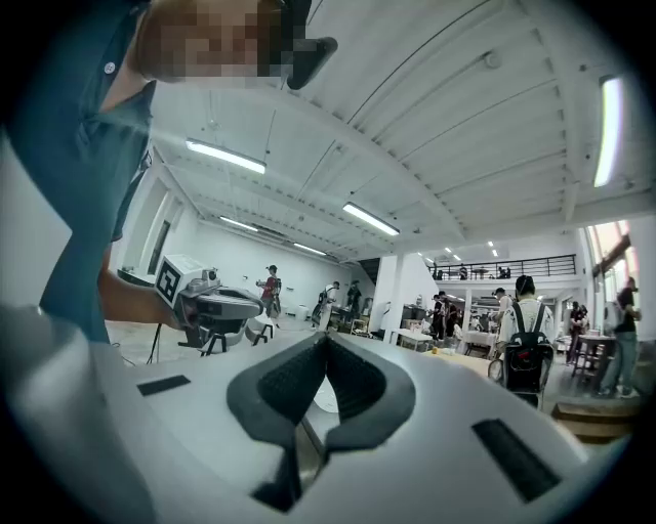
The real-world distance between pixel (383, 132) and pixel (283, 314) is approximately 18 feet.
The real-world distance between pixel (325, 117) and pixel (416, 324) is approximately 13 feet.
The real-world distance between pixel (289, 167) and pixel (352, 243) is approximately 10 feet.
